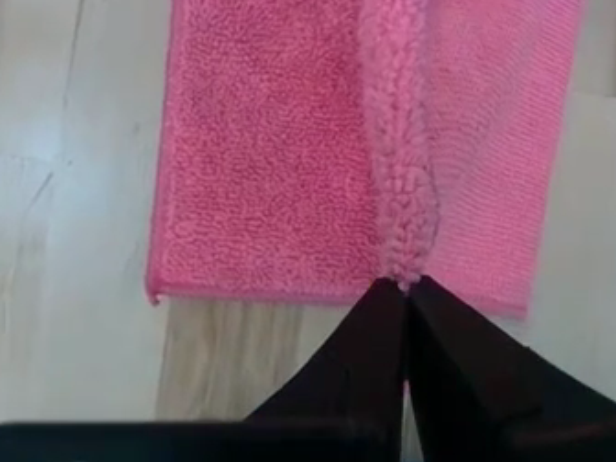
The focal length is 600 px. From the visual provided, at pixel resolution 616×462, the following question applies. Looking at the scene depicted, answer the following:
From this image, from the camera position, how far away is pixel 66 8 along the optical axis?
0.200 m

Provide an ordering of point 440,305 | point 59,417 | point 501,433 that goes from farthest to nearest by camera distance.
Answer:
point 59,417 > point 440,305 > point 501,433

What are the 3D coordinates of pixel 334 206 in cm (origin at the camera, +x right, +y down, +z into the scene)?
(0.9, -0.8, 19.5)

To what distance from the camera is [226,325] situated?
21.4 cm

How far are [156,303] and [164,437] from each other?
18.0 centimetres

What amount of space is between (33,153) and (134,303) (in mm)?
61

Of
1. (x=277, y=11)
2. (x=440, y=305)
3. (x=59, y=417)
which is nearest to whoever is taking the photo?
(x=440, y=305)

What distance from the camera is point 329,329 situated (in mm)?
217

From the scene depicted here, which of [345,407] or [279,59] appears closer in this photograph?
[345,407]

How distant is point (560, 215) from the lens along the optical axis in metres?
0.222

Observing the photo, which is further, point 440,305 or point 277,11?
point 277,11

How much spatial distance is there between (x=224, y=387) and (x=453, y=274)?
9.1 cm

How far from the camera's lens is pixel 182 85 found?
0.193 m

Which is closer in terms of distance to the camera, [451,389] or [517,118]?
[451,389]

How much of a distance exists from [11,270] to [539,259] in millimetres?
189

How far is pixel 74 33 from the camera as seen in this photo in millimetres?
201

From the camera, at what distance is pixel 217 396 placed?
0.216m

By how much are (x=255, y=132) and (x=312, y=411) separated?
144 mm

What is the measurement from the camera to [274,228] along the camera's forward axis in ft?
0.641

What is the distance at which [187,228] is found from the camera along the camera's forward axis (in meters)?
0.196

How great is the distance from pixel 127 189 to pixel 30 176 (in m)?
0.032

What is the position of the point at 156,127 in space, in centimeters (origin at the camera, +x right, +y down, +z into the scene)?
(-5.2, -3.6, 20.6)

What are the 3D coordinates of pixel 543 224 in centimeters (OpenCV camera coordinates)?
(9.0, -0.2, 22.1)
